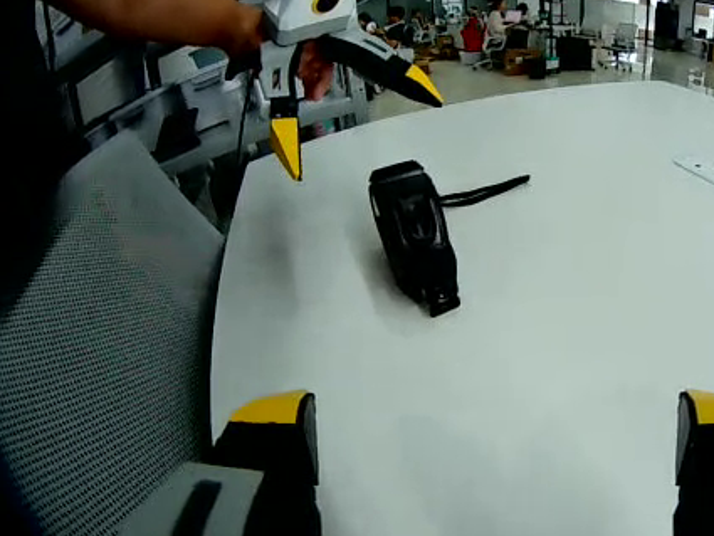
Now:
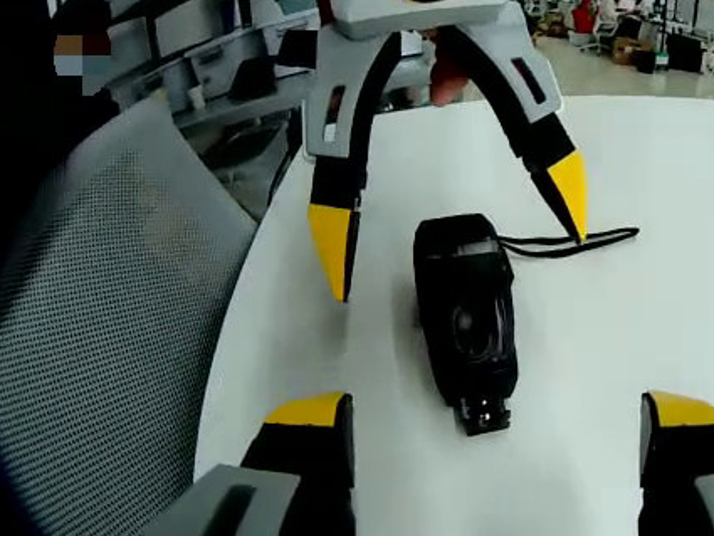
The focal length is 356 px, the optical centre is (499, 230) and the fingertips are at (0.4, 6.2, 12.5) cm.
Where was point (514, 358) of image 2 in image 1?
[452, 251]
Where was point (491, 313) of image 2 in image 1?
[429, 210]
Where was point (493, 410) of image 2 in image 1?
[446, 290]
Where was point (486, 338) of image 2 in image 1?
[428, 223]
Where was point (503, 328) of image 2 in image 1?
[439, 224]
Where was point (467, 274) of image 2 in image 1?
[409, 189]
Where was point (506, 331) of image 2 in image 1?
[442, 228]
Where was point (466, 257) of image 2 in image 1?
[407, 178]
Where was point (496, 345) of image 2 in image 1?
[436, 234]
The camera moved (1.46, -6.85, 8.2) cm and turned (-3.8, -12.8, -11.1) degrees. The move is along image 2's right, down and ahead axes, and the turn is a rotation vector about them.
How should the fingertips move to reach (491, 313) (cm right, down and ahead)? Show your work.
In image 1: (429, 210)
Lens distortion: small
Corrected for the turn = (429, 210) rotated by (3.8, 12.8, 11.1) degrees = (516, 181)
Shift in y = 181 - 313 = -132 px
Pixels from centre = 181 - 230 = -49 px
Depth = (focal length * move down - pixels from centre * move ahead) / shift = (356 * (-6.85) - (-49) * 8.2) / (-132) = (-2438.6 - (-401.8)) / (-132) = -2036.8 / (-132) = 15.4 cm
Right of the camera = (x - centre x) * depth / focal length = (491 - 499) * 15.4 / 356 = -0.3 cm
Down from the camera = (y - centre y) * depth / focal length = (313 - 230) * 15.4 / 356 = 3.6 cm
Offset = (right, down, depth) - fingertips = (-0.3, 3.6, 15.4) - (0.4, 6.2, 12.5) = (-0.7, -2.6, 2.9) cm
Would the fingertips close on that exact spot? no
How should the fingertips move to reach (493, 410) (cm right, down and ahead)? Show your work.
In image 1: (446, 290)
Lens distortion: too large to triangulate
Depth by eye ≈ 16.5 cm
Right of the camera ≈ -0.3 cm
Down from the camera ≈ 9.2 cm
Offset = (right, down, depth) - fingertips = (-0.3, 9.2, 16.5) - (0.4, 6.2, 12.5) = (-0.7, 3.0, 4.0) cm
Would the fingertips close on that exact spot? no
